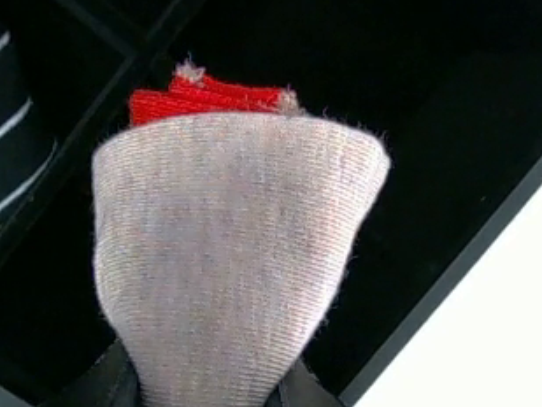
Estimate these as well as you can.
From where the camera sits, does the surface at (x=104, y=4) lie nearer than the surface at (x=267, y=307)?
no
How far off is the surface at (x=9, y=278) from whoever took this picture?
18.0cm
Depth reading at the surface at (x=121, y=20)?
16.3cm
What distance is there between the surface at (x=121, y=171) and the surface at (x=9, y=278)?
8.4cm
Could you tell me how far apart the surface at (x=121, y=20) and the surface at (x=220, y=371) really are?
9.5cm
